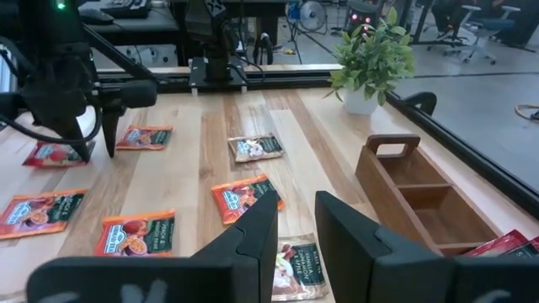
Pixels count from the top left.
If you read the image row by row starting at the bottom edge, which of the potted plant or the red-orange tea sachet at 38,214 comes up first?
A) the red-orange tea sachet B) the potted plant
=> A
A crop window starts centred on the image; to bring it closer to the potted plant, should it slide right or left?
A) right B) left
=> A
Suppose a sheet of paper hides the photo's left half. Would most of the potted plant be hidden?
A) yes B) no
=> B
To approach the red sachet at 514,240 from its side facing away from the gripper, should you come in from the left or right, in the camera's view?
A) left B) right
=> B
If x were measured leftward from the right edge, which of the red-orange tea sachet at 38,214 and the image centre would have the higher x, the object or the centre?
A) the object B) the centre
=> A
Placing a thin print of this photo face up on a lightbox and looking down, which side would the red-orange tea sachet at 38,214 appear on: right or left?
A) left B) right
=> A
